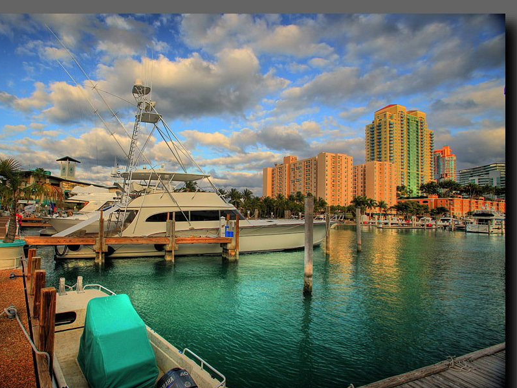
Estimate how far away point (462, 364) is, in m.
3.502
